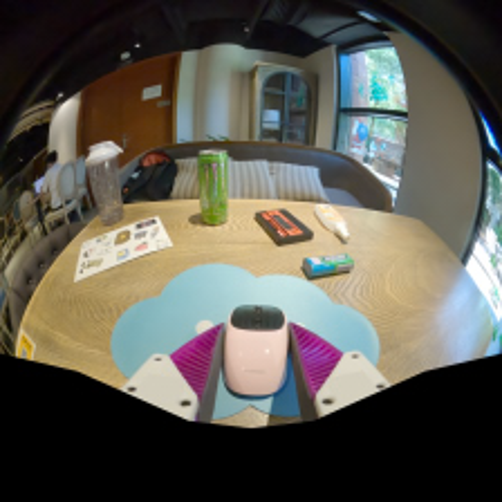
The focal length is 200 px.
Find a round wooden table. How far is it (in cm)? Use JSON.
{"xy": [404, 281], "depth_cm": 27.7}
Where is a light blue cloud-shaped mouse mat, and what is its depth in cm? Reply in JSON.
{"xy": [214, 301], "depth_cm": 24.1}
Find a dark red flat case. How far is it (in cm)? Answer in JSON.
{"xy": [283, 225], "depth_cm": 39.1}
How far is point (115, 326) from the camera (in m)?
0.188
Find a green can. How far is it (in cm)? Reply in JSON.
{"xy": [214, 187], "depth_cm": 36.3}
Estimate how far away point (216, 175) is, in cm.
35.0
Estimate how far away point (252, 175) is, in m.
1.138
